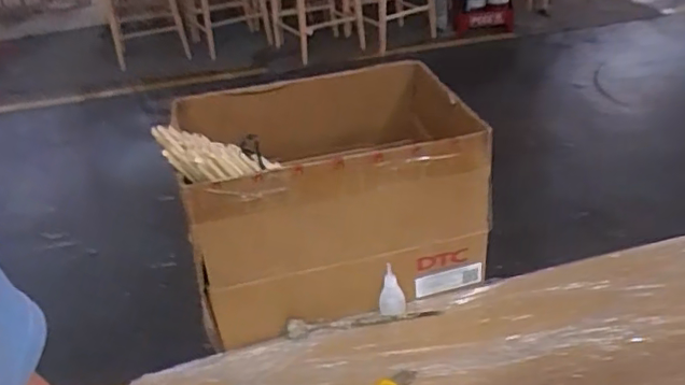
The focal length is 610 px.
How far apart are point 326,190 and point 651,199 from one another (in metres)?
1.940

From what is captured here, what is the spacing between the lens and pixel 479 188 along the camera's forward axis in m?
0.800

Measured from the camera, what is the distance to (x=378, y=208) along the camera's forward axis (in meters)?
0.774

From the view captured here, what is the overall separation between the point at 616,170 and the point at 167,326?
6.069 ft

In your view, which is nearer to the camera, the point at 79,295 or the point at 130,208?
the point at 79,295

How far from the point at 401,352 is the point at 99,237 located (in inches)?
81.18

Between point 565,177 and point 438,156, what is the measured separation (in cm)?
195.6

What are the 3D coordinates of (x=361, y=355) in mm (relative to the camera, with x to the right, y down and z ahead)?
(24, 209, 778)

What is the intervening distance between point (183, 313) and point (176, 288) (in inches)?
5.52

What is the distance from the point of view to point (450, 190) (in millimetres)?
795

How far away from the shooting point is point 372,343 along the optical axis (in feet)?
2.610

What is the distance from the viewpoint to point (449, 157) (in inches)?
30.18

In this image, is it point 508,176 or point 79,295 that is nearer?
point 79,295

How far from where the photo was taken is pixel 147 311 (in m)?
2.108

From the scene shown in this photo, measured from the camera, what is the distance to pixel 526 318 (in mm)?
798

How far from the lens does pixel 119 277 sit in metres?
2.283

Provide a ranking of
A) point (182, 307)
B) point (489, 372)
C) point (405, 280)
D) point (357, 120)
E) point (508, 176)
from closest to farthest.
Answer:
1. point (489, 372)
2. point (405, 280)
3. point (357, 120)
4. point (182, 307)
5. point (508, 176)

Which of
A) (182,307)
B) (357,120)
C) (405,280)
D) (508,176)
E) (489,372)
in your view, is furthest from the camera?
(508,176)

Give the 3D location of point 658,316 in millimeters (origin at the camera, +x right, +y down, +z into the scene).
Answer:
(408, 161, 786)

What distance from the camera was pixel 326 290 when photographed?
0.827m

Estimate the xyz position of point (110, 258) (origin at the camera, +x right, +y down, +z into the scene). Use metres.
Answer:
(-0.911, 0.260, 2.389)

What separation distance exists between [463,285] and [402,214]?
160mm

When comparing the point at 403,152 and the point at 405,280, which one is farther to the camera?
the point at 405,280
